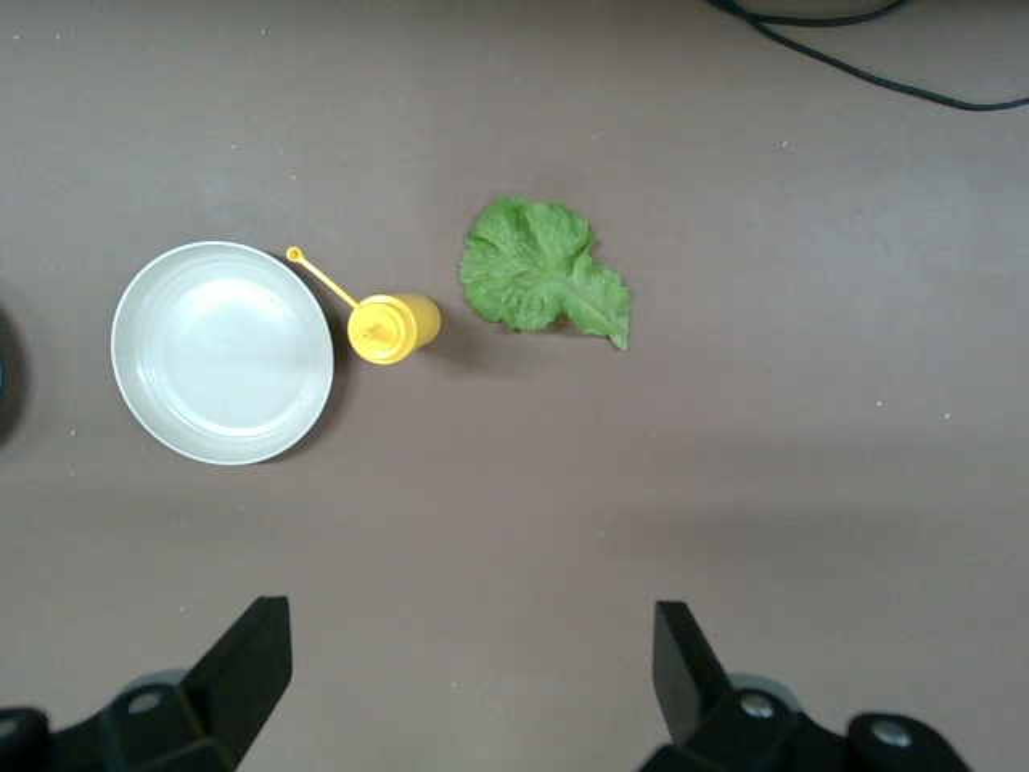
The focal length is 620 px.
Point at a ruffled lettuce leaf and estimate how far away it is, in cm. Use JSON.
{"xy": [539, 272], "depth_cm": 54.7}
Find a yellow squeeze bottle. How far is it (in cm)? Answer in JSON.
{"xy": [391, 327], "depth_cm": 41.5}
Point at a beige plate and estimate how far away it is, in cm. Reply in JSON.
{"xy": [222, 351], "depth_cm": 56.5}
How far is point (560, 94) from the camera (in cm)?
53.6
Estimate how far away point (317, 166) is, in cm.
54.8
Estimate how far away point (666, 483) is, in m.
0.58
